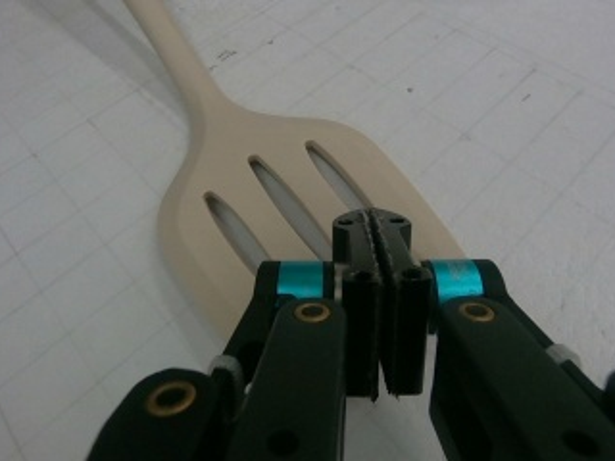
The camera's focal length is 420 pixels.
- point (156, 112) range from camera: 173 mm.
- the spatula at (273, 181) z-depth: 150 mm.
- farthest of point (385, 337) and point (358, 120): Point (358, 120).
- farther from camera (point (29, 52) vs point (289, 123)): Point (29, 52).
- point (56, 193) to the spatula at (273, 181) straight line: 81 mm.
